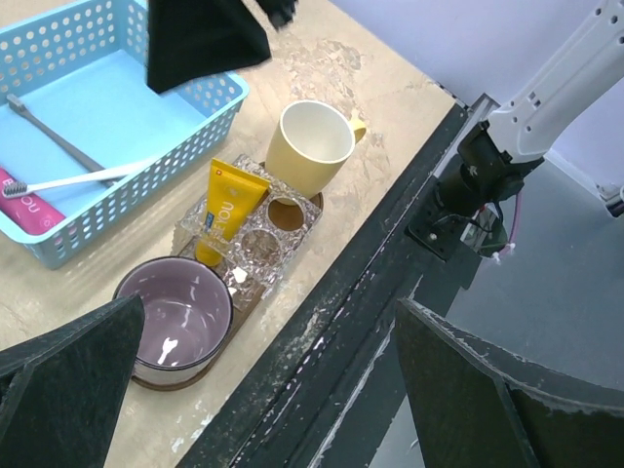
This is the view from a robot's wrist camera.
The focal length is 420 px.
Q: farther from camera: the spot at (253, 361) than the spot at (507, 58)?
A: No.
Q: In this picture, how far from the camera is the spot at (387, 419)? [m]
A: 0.441 m.
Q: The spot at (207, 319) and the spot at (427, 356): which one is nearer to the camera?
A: The spot at (427, 356).
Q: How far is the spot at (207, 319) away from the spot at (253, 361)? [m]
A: 0.085 m.
